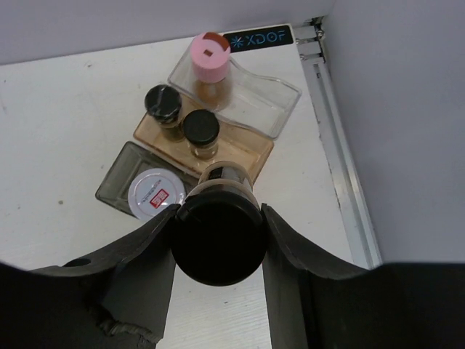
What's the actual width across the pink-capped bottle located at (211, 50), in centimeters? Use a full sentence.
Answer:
To grasp the pink-capped bottle located at (211, 50), the gripper must open about 4.5 cm.
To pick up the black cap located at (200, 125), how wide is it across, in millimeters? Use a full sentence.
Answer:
The black cap located at (200, 125) measures 39 mm across.
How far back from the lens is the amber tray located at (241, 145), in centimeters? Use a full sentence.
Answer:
In this image, the depth of the amber tray located at (241, 145) is roughly 41.9 cm.
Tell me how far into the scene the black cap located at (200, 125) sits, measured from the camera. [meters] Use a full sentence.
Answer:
The black cap located at (200, 125) sits 0.313 m from the camera.
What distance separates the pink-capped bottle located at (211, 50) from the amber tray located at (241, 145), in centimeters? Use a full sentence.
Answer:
The amber tray located at (241, 145) lies at a distance from the pink-capped bottle located at (211, 50) of about 14.2 cm.
